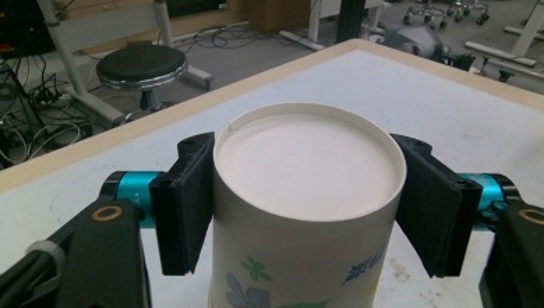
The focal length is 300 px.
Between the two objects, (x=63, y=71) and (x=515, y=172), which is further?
(x=63, y=71)

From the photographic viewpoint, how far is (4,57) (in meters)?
2.04

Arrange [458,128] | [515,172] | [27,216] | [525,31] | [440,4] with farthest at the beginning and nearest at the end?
[440,4] → [525,31] → [458,128] → [515,172] → [27,216]

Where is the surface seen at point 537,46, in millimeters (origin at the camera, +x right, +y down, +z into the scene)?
(2173, -878, 2440)

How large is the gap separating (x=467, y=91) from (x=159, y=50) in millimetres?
1057

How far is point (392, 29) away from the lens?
2.00 metres

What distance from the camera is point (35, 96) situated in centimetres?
155.8

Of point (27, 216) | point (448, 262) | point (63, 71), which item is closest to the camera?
point (448, 262)

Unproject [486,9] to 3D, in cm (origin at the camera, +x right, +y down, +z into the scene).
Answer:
(224.0, -151.9, 311.7)

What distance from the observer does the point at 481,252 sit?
272 mm

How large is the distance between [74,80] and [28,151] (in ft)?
1.41

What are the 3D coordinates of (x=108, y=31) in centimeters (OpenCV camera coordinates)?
(-87.5, -65.6, 160.5)

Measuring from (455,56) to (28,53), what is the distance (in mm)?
2827

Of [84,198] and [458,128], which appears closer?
[84,198]

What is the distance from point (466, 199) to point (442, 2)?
4372 mm

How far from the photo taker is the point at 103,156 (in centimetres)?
36.7

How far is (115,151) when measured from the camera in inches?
14.77

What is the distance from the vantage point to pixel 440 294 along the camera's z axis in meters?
0.24

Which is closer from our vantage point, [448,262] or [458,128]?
[448,262]

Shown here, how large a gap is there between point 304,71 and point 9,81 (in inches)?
52.73

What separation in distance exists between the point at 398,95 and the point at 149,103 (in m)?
0.95

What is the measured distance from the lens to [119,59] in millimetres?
1103

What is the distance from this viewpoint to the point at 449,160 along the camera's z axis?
0.37 metres
